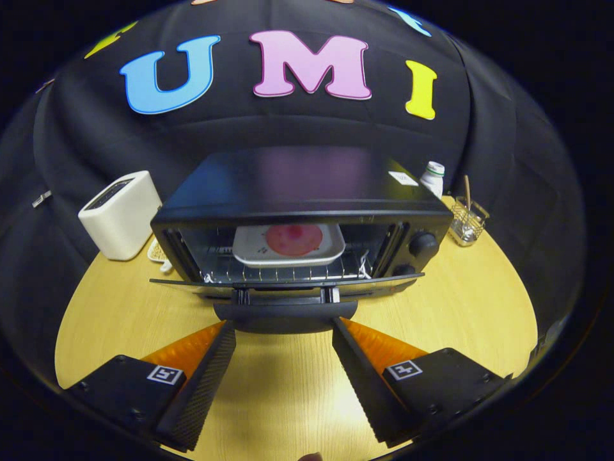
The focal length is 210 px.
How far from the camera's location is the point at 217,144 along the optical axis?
0.541 m

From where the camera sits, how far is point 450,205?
0.628 m

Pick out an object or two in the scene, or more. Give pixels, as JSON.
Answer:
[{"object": "oven door handle", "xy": [279, 317]}]

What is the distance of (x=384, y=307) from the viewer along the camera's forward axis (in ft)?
1.014

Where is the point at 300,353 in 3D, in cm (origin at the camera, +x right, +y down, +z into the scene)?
(-0.4, 19.1, 23.9)

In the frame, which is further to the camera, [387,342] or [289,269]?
[289,269]

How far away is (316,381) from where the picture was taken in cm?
20.4

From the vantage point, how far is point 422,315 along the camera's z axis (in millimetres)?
287

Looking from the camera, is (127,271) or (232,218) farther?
(127,271)

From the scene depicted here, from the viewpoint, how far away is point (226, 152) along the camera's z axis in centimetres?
32.8

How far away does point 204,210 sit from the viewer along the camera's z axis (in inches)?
7.06

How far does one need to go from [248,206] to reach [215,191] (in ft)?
0.180

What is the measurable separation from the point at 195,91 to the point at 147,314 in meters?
0.647

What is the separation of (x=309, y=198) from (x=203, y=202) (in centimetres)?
10.6

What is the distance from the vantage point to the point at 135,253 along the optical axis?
0.361 m

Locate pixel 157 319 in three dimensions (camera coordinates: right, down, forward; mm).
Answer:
(-242, 168, 250)

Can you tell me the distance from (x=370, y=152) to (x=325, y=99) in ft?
1.111

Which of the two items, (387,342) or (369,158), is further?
(369,158)
